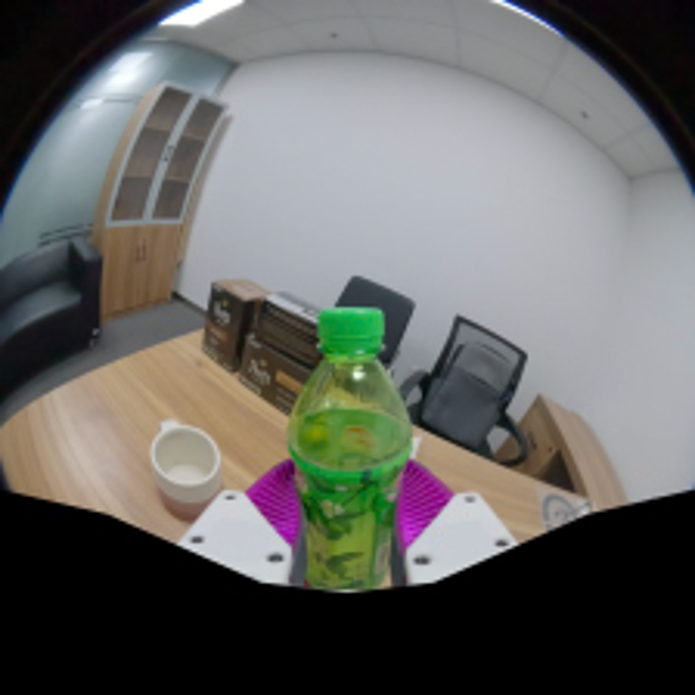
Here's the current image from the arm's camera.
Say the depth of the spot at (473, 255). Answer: 135.9 cm
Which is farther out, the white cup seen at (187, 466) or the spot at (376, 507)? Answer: the white cup seen at (187, 466)
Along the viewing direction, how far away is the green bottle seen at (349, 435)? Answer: 8.7 cm
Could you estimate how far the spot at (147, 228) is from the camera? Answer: 148.4 cm
